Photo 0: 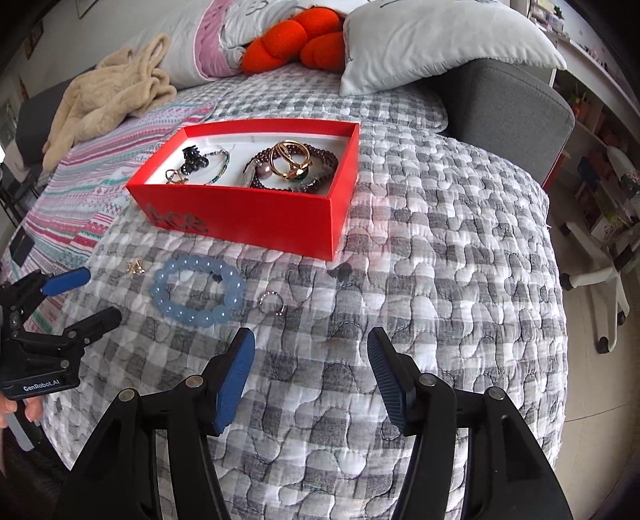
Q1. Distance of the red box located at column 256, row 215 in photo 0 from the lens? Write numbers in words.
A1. Fifteen centimetres.

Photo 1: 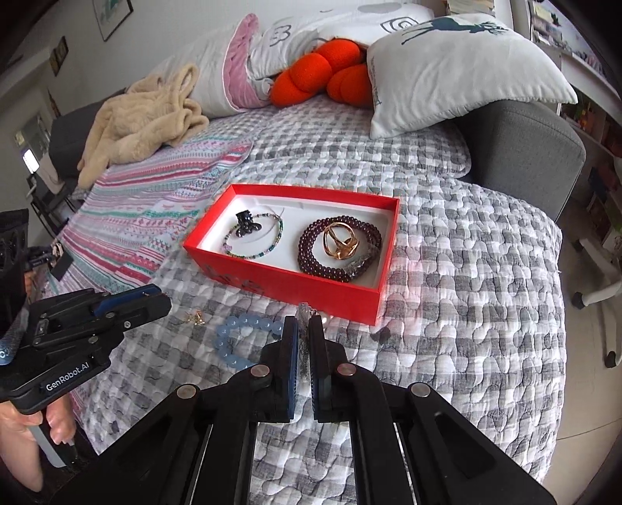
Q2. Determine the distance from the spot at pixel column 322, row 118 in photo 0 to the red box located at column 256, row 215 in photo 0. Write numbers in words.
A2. Twenty-two centimetres.

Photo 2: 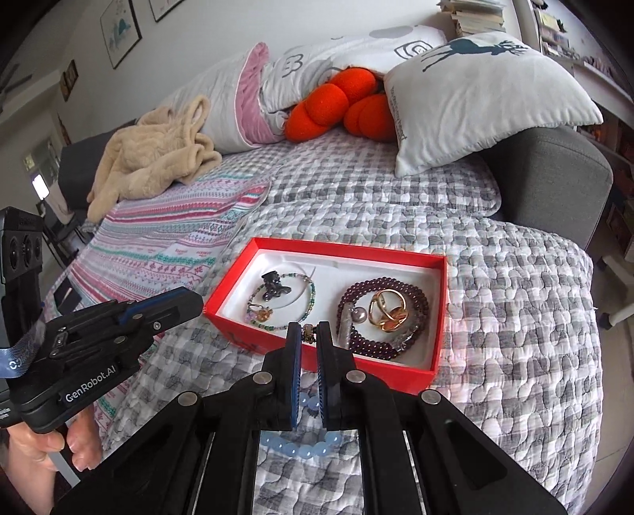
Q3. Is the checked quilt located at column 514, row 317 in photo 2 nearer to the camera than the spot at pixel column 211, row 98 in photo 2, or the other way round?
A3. The checked quilt located at column 514, row 317 in photo 2.

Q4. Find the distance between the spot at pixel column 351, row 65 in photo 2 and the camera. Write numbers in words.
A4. Fifty-one centimetres.

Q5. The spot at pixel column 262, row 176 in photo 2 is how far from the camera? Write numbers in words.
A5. Fifty-three centimetres.

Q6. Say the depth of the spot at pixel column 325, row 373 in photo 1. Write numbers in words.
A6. Eight centimetres.

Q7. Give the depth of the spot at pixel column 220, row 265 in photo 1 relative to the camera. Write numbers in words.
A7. Twenty centimetres.

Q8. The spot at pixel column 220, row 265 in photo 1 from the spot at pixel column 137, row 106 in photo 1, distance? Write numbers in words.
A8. One hundred thirteen centimetres.

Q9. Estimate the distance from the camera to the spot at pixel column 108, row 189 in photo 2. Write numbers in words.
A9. Ninety-three centimetres.

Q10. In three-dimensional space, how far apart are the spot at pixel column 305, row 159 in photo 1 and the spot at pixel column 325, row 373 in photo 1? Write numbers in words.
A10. Thirty-six centimetres.

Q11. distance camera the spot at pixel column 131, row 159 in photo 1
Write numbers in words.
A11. Sixty-nine centimetres.

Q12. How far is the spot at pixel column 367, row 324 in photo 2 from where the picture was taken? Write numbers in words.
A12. Seventeen centimetres.

